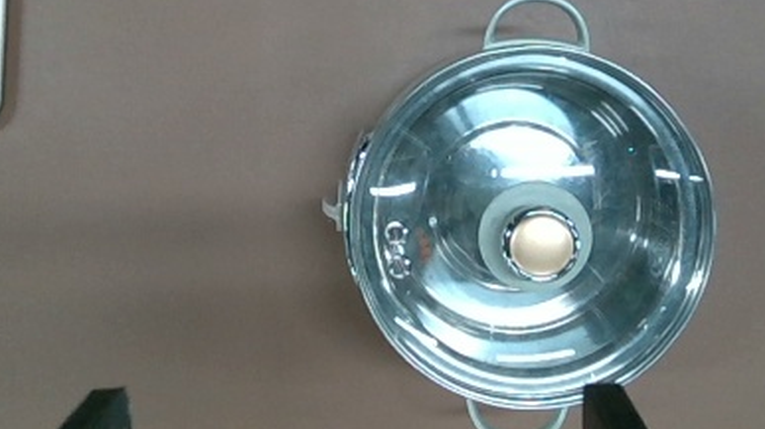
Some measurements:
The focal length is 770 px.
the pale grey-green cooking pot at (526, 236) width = 24 cm
